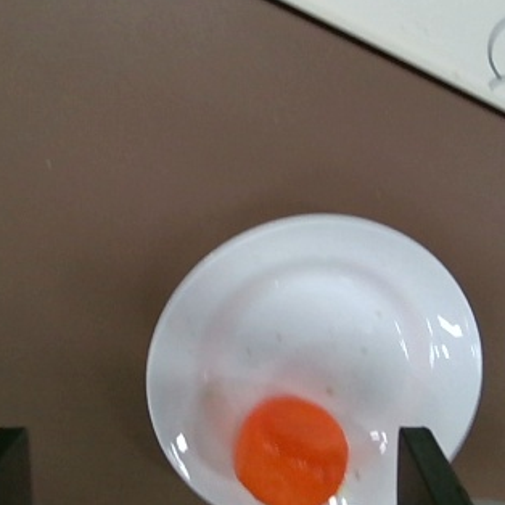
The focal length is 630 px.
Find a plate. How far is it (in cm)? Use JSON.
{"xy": [325, 309], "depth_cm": 42.5}
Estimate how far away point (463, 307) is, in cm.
40.5
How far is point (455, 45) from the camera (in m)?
0.405
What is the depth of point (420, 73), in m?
0.410
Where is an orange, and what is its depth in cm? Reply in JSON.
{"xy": [290, 446], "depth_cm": 40.9}
